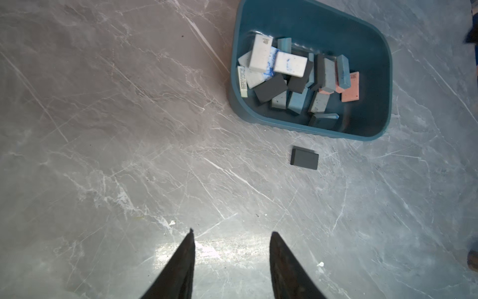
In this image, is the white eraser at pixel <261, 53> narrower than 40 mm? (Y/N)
Y

